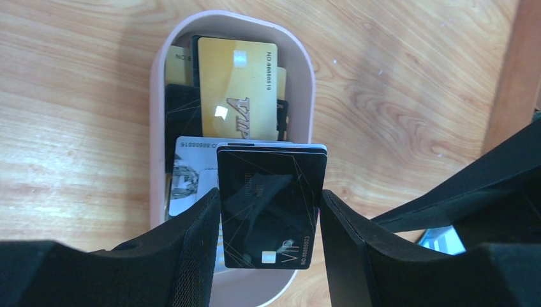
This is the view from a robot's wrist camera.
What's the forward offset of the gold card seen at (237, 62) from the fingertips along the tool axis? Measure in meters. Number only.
0.075
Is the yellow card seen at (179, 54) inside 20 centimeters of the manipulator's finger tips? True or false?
True
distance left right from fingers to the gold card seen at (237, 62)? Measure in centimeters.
2.5 left
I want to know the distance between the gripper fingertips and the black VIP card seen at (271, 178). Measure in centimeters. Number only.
1.2
